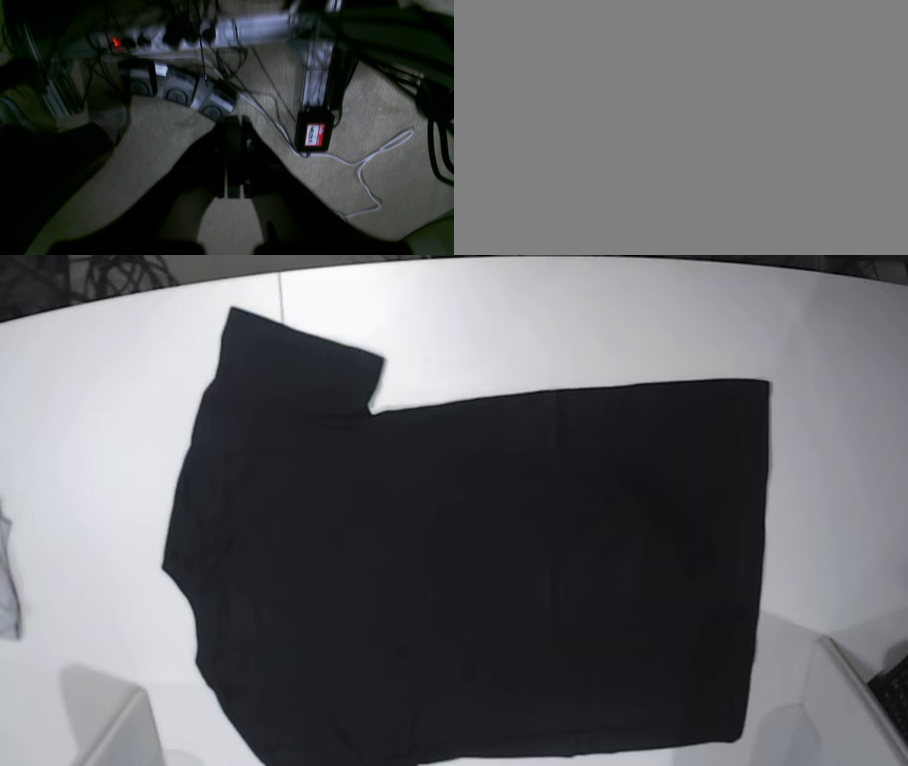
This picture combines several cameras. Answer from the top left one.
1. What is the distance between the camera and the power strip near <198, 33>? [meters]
0.486
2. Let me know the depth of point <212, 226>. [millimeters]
942
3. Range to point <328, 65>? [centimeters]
52.6
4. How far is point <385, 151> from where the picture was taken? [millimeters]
738
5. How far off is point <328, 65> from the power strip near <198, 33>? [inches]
14.1
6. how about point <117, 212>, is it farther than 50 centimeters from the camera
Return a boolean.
True
